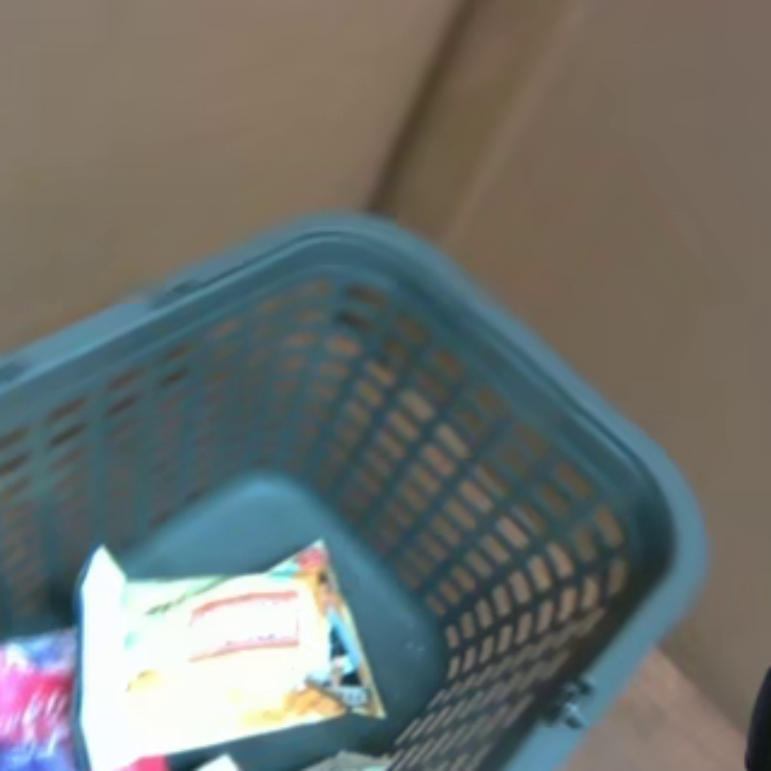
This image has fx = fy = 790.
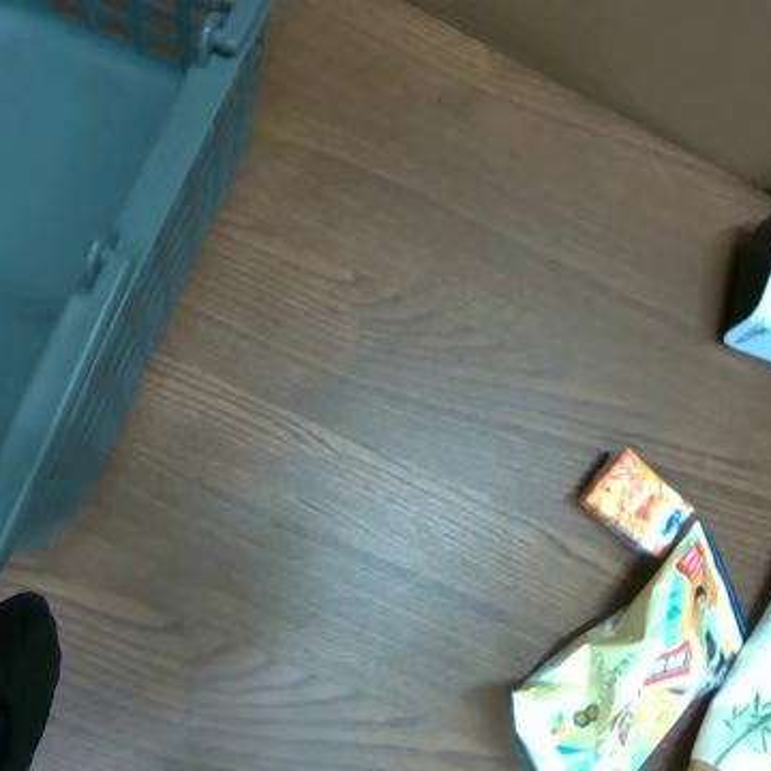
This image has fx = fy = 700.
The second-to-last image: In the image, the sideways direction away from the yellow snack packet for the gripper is right.
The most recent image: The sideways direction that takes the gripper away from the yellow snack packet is left.
